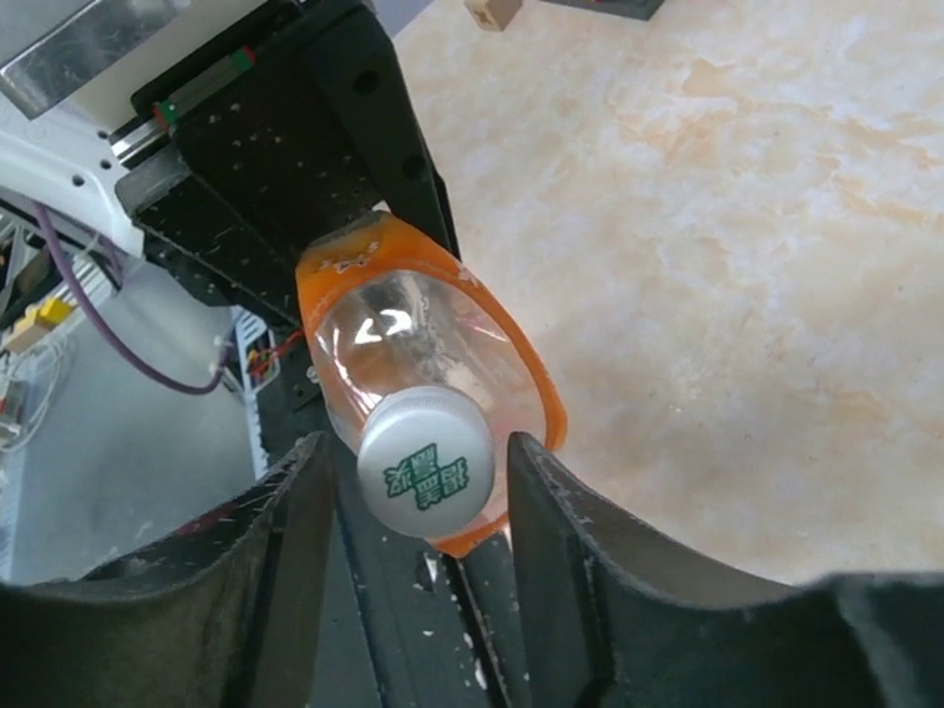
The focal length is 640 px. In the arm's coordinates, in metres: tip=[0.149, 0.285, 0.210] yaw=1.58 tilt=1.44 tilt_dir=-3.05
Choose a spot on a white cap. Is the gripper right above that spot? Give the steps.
White cap: at (427, 441)
Where the gripper would land: (421, 446)
Error right in the image: about 0.009 m
Error up in the image: about -0.006 m
Image right, in the arm's axes = (cos(yaw), sin(yaw)) = (cos(1.58), sin(1.58)) = (-0.009, 1.000)
Image up, in the arm's axes = (-sin(yaw), cos(yaw)) = (-1.000, -0.009)
Move = error right * image right + error up * image up = 0.009 * (-0.009, 1.000) + (-0.006) * (-1.000, -0.009) = (0.006, 0.009) m
New position = tip + move = (0.149, 0.285) + (0.006, 0.009) = (0.155, 0.294) m
Length of the move = sqrt(0.006^2 + 0.009^2) = 0.011 m
Lined up (within 0.02 m)? 0.011 < 0.02, so yes
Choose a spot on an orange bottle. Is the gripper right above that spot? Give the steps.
Orange bottle: at (388, 368)
Where the gripper would land: (421, 446)
Error right in the image: about -0.010 m
Error up in the image: about 0.023 m
Image right, in the arm's axes = (cos(yaw), sin(yaw)) = (cos(1.58), sin(1.58)) = (-0.009, 1.000)
Image up, in the arm's axes = (-sin(yaw), cos(yaw)) = (-1.000, -0.009)
Move = error right * image right + error up * image up = -0.010 * (-0.009, 1.000) + 0.023 * (-1.000, -0.009) = (-0.023, -0.010) m
New position = tip + move = (0.149, 0.285) + (-0.023, -0.010) = (0.126, 0.275) m
Length of the move = sqrt((-0.023)^2 + (-0.010)^2) = 0.025 m
Lined up (within 0.02 m)? 0.025 >= 0.02, so no
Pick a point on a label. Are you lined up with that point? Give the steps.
Label: at (435, 480)
Where the gripper would land: (421, 446)
Error right in the image: about 0.008 m
Error up in the image: about -0.012 m
Image right, in the arm's axes = (cos(yaw), sin(yaw)) = (cos(1.58), sin(1.58)) = (-0.009, 1.000)
Image up, in the arm's axes = (-sin(yaw), cos(yaw)) = (-1.000, -0.009)
Move = error right * image right + error up * image up = 0.008 * (-0.009, 1.000) + (-0.012) * (-1.000, -0.009) = (0.012, 0.008) m
New position = tip + move = (0.149, 0.285) + (0.012, 0.008) = (0.161, 0.293) m
Length of the move = sqrt(0.012^2 + 0.008^2) = 0.014 m
Lined up (within 0.02 m)? 0.014 < 0.02, so yes
